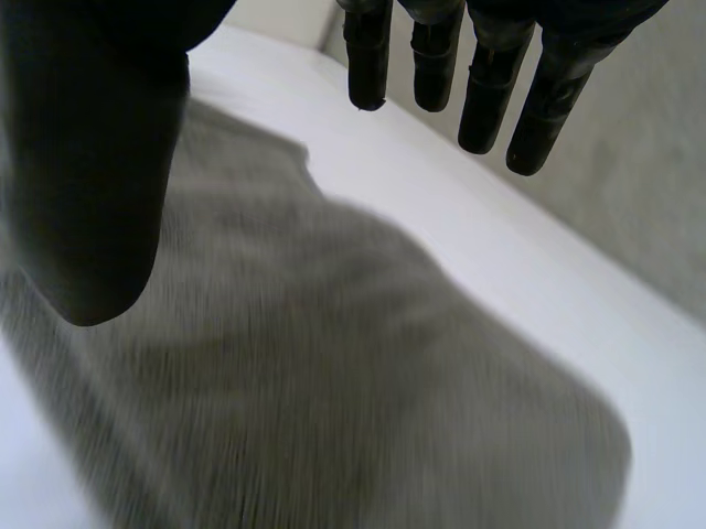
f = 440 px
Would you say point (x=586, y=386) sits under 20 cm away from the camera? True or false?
False
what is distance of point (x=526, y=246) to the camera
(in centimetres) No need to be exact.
Roughly 49 cm
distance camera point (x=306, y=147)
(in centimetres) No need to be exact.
Roughly 45 cm
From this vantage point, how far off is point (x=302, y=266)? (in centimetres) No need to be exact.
Roughly 28 cm
